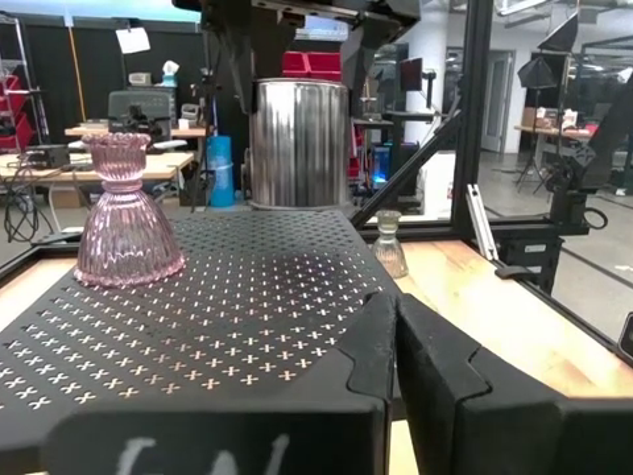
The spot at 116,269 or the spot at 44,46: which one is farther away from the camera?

the spot at 44,46

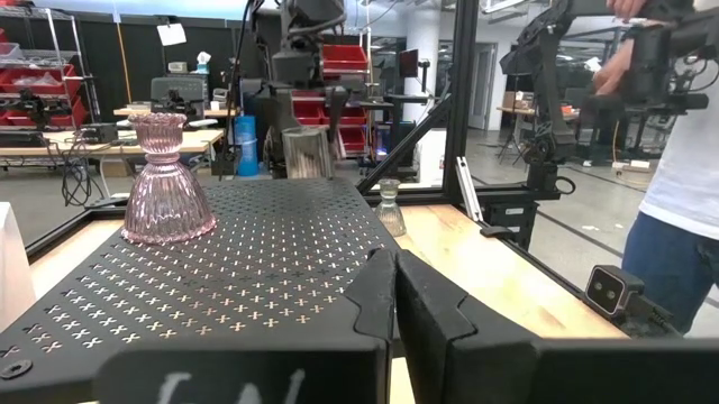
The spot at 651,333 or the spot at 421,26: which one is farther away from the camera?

the spot at 421,26

